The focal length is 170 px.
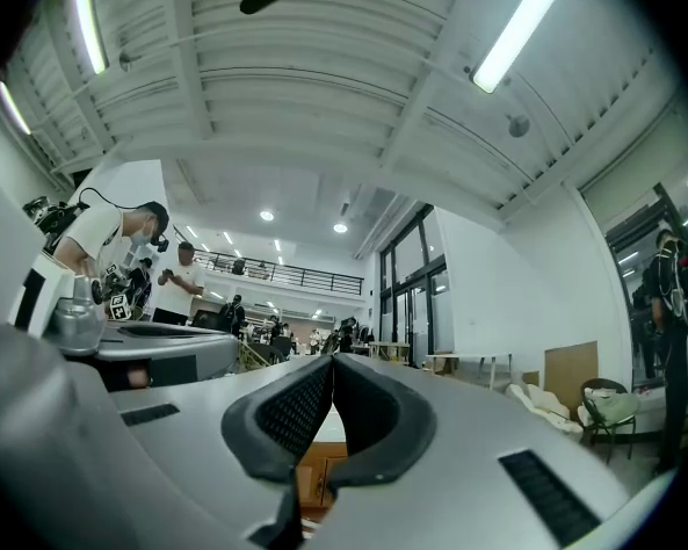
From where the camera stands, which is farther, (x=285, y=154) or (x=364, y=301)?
(x=364, y=301)

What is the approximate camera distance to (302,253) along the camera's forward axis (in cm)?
683.4

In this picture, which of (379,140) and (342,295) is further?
(342,295)

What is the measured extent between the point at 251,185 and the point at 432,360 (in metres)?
6.507

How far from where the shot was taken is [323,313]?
6571mm

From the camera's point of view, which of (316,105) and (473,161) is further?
(473,161)

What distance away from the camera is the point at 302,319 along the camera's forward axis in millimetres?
6297

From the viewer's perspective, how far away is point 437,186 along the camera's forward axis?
1639mm

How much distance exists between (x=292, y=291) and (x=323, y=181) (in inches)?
151.07

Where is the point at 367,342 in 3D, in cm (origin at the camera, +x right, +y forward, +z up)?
(69.0, 500.1, -200.7)

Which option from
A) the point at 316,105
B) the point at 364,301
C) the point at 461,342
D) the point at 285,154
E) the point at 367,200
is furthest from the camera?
the point at 364,301

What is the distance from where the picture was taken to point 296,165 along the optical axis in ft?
4.702

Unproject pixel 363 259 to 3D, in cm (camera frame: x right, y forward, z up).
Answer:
(82.8, 728.2, 65.5)

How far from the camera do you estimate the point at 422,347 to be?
3.650 m

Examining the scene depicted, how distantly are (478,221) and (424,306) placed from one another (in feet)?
8.081

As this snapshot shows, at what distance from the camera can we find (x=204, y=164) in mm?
3967

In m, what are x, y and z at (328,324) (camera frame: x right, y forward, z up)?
(-0.559, 6.455, -1.858)

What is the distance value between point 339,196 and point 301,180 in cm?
125.3

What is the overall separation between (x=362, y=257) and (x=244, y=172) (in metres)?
5.263

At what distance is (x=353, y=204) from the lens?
17.257ft

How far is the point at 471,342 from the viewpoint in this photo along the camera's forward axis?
2.243 meters

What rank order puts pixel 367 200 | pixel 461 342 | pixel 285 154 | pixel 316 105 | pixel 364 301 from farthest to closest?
1. pixel 364 301
2. pixel 367 200
3. pixel 461 342
4. pixel 285 154
5. pixel 316 105

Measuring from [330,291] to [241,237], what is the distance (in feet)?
14.272
